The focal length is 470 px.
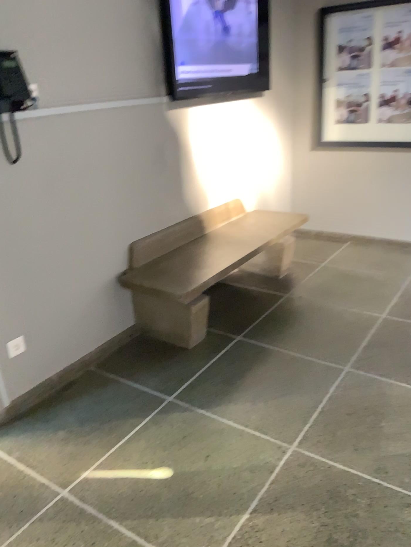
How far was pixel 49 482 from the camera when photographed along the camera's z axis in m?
1.97

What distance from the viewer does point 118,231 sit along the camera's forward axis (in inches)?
112

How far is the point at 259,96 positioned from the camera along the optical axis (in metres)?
3.95

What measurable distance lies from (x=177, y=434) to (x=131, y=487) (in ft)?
1.12

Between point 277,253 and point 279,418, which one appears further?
point 277,253

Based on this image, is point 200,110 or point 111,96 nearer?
point 111,96

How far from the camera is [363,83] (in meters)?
3.94

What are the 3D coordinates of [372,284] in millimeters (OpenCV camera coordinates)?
(1256, 82, 3554)

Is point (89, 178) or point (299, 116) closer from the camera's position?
point (89, 178)

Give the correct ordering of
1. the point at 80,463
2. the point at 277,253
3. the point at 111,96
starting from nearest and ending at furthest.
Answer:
the point at 80,463, the point at 111,96, the point at 277,253

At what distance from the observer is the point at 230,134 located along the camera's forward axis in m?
3.67

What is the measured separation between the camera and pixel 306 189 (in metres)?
4.55

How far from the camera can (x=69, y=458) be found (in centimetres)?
209

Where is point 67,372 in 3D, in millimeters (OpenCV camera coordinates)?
(-775, 557, 2662)

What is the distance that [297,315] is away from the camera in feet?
10.5

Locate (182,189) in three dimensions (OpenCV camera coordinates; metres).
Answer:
(-0.16, -0.59, 3.30)

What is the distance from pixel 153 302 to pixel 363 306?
4.77 ft

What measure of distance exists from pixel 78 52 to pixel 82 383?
5.71 feet

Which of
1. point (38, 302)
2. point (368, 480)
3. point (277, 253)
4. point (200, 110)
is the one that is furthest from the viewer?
point (277, 253)

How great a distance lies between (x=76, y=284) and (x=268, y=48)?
8.82ft

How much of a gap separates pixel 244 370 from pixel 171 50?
1944mm

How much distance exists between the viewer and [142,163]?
2917mm

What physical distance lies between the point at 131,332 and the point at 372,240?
2.52m
